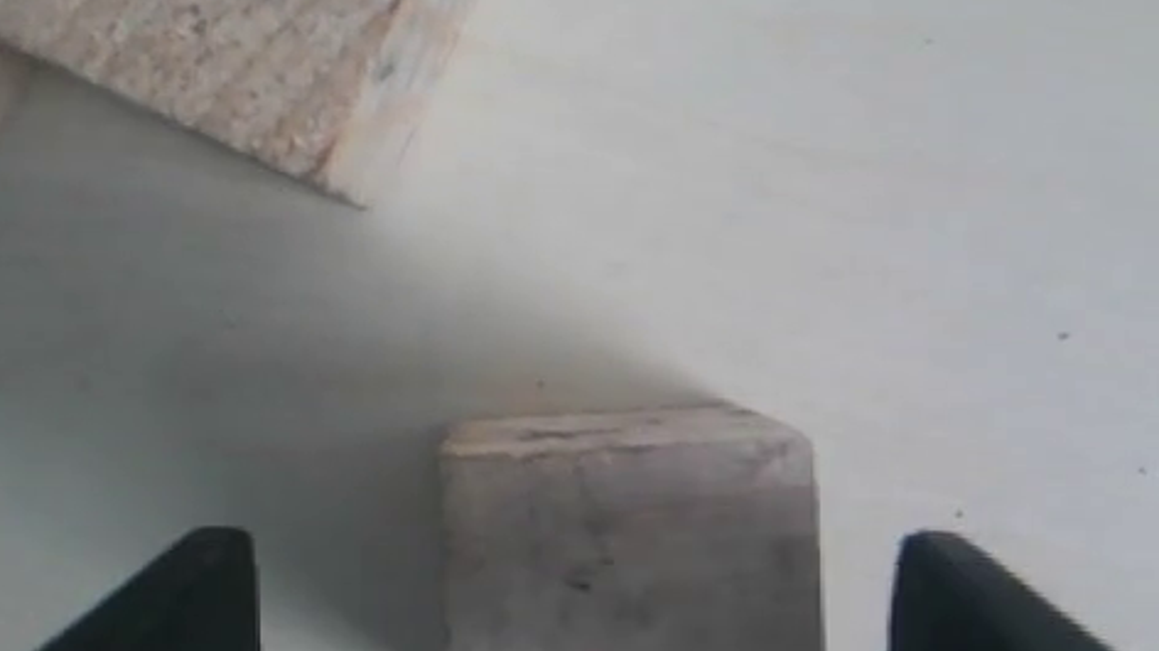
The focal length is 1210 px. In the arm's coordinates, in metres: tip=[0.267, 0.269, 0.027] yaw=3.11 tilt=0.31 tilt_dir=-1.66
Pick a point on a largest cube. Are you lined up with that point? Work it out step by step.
Largest cube: pixel (637, 637)
Going straight down, the gripper lands at: (565, 604)
Gap right in the image ≈ 0.007 m
Gap up in the image ≈ -0.001 m
Image right, in the arm's axes = (cos(yaw), sin(yaw)) = (cos(3.11), sin(3.11)) = (-1.000, 0.032)
Image up, in the arm's axes = (-sin(yaw), cos(yaw)) = (-0.032, -1.000)
Move = gap right × image right + gap up × image up = 0.007 × (-1.000, 0.032) + (-0.001) × (-0.032, -1.000) = (-0.007, 0.001) m
Target = tip + move = (0.267, 0.269) + (-0.007, 0.001) = (0.260, 0.270) m
Length of the move = √((-0.007)² + 0.001²) = 0.007 m
Lined up (within 0.02 m)? 0.007 < 0.02, so yes
